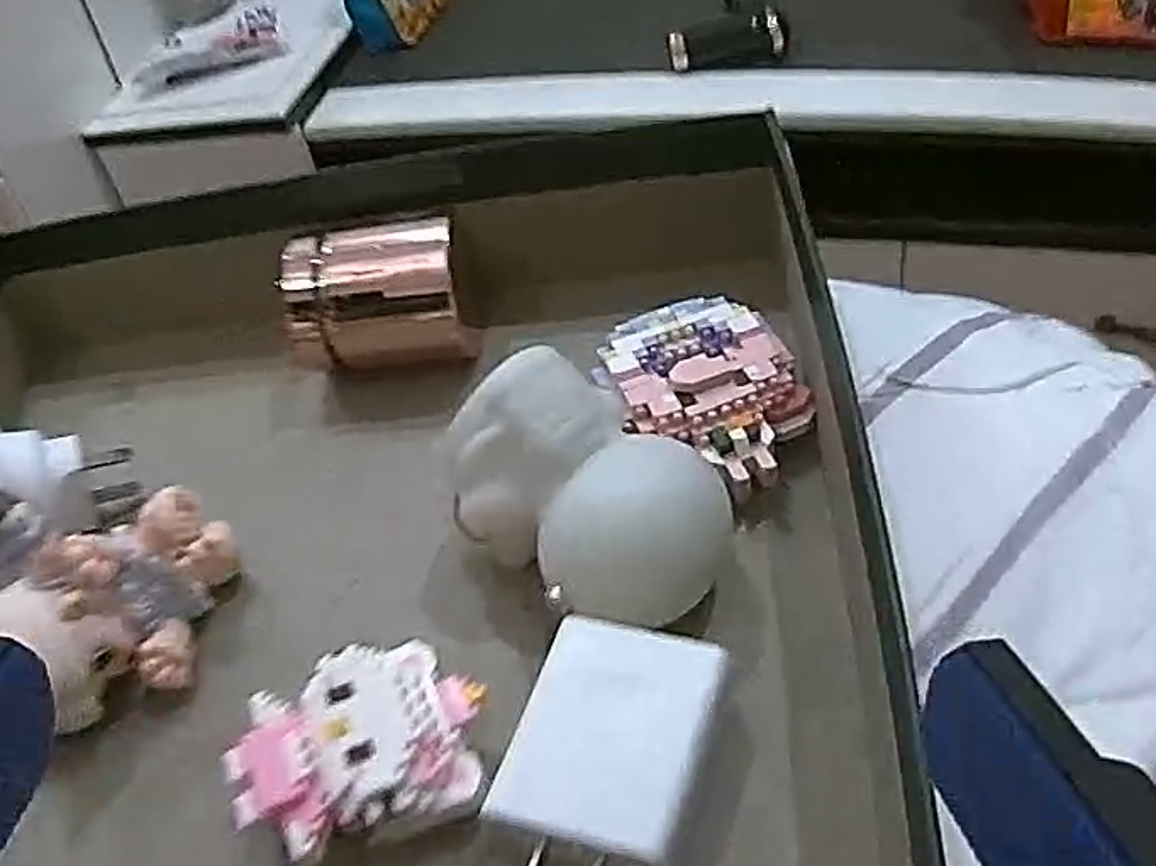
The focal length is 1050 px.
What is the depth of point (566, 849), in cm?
18.8
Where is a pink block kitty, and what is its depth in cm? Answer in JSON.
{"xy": [360, 744], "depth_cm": 20.6}
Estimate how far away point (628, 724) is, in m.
0.201
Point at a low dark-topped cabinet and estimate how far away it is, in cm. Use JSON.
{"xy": [843, 41], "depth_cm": 101.8}
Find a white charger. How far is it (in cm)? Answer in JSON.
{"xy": [614, 753], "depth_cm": 19.8}
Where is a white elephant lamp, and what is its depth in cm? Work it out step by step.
Pixel: (605, 490)
Opposite edges: (463, 408), (710, 587)
Apparent span = sqrt((710 - 463)^2 + (587 - 408)^2) = 305 px
True span: about 6.8 cm
Distance = focal length * true span / apparent span = 1050 * 6.8 / 305 = 23.4 cm
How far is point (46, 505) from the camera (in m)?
0.279
